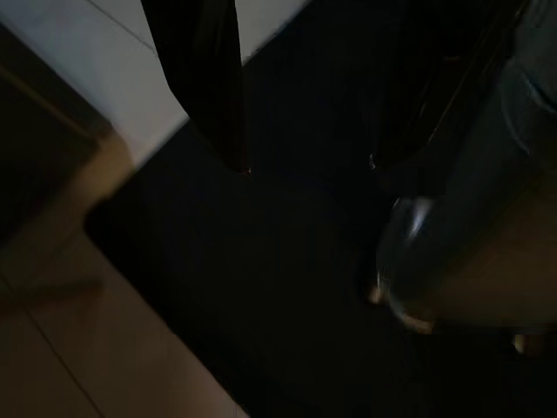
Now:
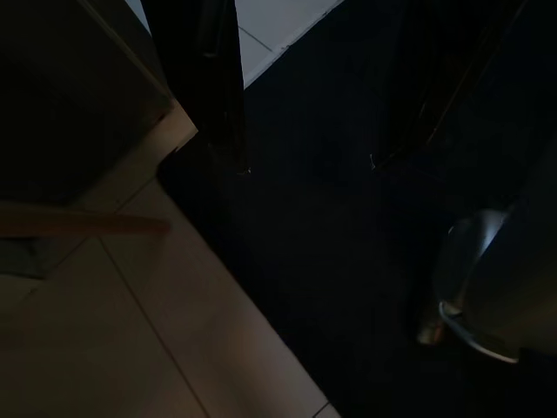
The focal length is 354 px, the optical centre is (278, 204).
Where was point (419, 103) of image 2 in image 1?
on the gripper
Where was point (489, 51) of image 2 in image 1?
on the gripper
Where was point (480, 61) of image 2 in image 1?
on the gripper
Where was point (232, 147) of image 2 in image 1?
on the gripper
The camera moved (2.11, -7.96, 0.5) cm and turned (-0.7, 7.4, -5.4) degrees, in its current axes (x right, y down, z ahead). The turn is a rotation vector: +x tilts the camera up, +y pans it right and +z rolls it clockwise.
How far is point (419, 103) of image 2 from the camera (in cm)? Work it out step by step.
Match in image 1: it moves with the camera, so can't triangulate
Estimated depth ~ 7.6 cm
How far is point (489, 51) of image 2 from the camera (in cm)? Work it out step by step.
Match in image 1: it moves with the camera, so can't triangulate
Estimated depth ~ 6.4 cm
